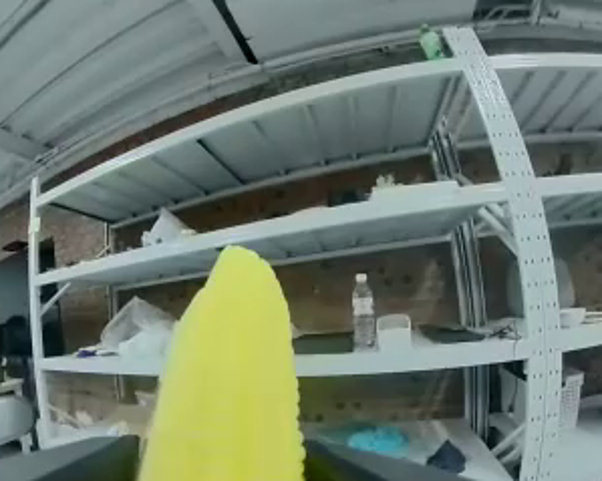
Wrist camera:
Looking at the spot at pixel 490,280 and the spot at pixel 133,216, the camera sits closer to the spot at pixel 490,280.
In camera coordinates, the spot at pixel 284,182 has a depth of 1.55m.
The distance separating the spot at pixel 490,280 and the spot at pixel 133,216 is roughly 1.92m.
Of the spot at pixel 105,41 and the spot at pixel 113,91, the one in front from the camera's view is the spot at pixel 105,41.
